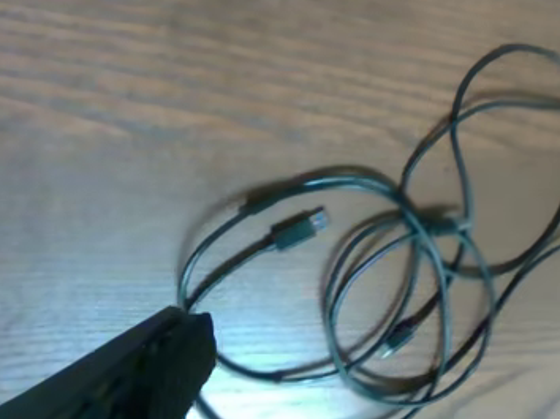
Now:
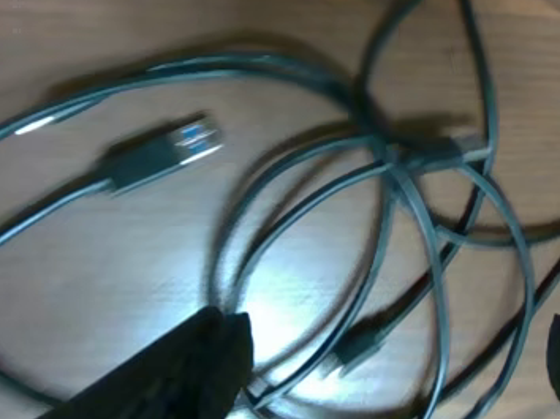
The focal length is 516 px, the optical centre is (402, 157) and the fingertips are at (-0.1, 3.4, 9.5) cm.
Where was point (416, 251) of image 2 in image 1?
[430, 281]
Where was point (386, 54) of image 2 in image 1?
[414, 173]
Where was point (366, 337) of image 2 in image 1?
[404, 332]
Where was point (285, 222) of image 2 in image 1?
[364, 265]
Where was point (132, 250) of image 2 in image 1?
[284, 283]
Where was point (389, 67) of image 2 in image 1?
[416, 179]
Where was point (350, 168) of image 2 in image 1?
[399, 235]
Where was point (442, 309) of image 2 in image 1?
[445, 315]
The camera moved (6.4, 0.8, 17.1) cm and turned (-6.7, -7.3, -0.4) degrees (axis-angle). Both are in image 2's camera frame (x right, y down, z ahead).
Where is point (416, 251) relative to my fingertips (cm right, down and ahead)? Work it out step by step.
Match in image 1: (430, 281)
Lens distortion: small
Corrected for the turn = (430, 281) rotated by (6.7, 7.3, 0.4) degrees = (495, 220)
Shift in x = 495 - 416 = 79 px
Pixels from centre = 495 - 402 = 93 px
Depth = (focal length * move right - pixels from centre * move ahead) / shift = (516 * 6.4 - 93 * 17.1) / 79 = (3302.4 - 1590.3) / 79 = 1712.1 / 79 = 21.7 cm
Right of the camera = (x - centre x) * depth / focal length = (416 - 402) * 21.7 / 516 = 0.6 cm
Down from the camera = (y - centre y) * depth / focal length = (251 - 157) * 21.7 / 516 = 4.0 cm
Offset = (right, down, depth) - fingertips = (0.6, 4.0, 21.7) - (-0.1, 3.4, 9.5) = (0.7, 0.6, 12.2) cm
Is that point where the fingertips would close? no
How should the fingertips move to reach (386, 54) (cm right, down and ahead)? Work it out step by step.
Match in image 1: (414, 173)
Lens distortion: small
Corrected for the turn = (414, 173) rotated by (6.7, 7.3, 0.4) degrees = (481, 113)
Shift in x = 481 - 386 = 95 px
Pixels from centre = 481 - 402 = 79 px
Depth = (focal length * move right - pixels from centre * move ahead) / shift = (516 * 6.4 - 79 * 17.1) / 95 = (3302.4 - 1350.9) / 95 = 1951.5 / 95 = 20.5 cm
Right of the camera = (x - centre x) * depth / focal length = (386 - 402) * 20.5 / 516 = -0.6 cm
Down from the camera = (y - centre y) * depth / focal length = (54 - 157) * 20.5 / 516 = -4.1 cm
Offset = (right, down, depth) - fingertips = (-0.6, -4.1, 20.5) - (-0.1, 3.4, 9.5) = (-0.5, -7.5, 11.0) cm
Is that point where the fingertips would close? no
